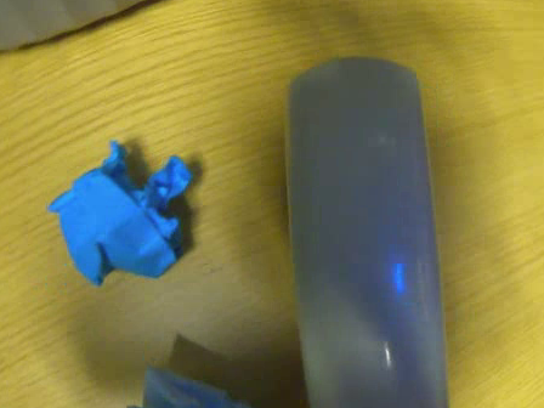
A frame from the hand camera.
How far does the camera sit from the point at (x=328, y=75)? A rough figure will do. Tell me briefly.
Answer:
It's roughly 103 millimetres from the lens.
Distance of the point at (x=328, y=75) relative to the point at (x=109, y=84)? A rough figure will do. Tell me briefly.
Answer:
Estimated: 105 millimetres.
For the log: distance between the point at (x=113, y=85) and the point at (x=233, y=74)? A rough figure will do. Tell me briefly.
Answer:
I get 54 millimetres.
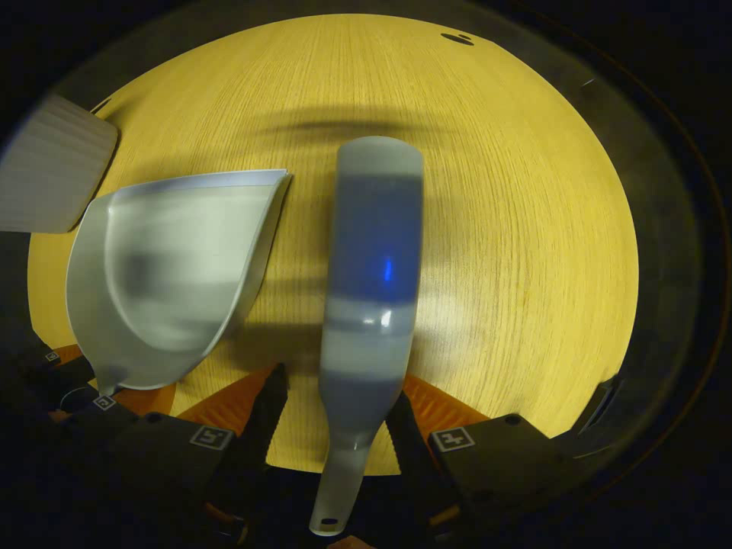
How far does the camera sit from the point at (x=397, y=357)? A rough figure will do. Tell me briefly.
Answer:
It's roughly 106 millimetres from the lens.
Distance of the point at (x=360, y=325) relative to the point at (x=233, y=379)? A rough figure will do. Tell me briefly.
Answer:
Estimated: 115 millimetres.
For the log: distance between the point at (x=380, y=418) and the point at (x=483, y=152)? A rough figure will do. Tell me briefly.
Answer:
I get 213 millimetres.
